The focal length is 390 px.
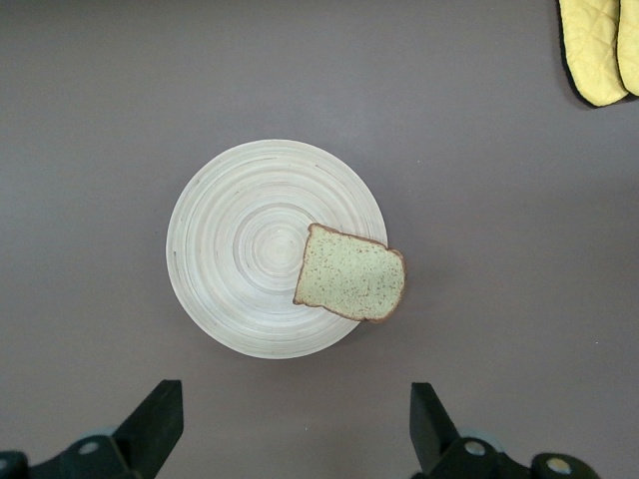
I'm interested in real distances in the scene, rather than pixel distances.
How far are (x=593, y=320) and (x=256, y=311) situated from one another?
0.493 metres

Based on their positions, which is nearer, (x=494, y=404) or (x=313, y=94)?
(x=313, y=94)

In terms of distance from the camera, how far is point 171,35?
1.696 ft

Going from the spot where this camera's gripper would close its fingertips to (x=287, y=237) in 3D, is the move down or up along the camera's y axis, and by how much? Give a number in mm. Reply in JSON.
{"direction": "up", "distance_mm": 72}

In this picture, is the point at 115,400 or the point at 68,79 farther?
the point at 115,400

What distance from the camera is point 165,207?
54.7 centimetres

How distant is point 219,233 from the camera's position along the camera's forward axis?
0.538 metres

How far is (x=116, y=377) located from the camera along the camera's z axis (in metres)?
0.572

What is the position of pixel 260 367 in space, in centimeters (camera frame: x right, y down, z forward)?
(-9.3, 18.4, 57.4)

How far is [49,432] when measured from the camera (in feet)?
1.904

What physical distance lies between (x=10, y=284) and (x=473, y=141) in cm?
69.1

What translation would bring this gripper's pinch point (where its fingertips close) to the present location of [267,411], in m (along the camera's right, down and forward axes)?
(-0.073, 0.191, 0.416)

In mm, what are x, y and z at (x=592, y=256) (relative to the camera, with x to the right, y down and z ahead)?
(387, 19, 549)

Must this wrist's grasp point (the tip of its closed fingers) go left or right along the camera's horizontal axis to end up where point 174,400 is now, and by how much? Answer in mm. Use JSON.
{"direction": "left", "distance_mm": 45}

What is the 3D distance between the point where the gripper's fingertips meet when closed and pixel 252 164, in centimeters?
40.1

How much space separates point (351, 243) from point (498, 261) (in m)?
0.220

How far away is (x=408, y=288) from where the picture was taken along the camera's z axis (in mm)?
561

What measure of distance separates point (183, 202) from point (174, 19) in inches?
9.69

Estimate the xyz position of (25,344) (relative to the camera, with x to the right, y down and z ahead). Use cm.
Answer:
(-43.8, 14.9, 56.5)

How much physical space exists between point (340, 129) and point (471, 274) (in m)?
0.279

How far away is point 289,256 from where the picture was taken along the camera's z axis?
21.71 inches

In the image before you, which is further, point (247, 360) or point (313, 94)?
point (247, 360)

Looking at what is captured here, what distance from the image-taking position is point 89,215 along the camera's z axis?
1.787 ft

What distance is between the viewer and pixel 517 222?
545mm

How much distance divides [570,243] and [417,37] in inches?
14.17
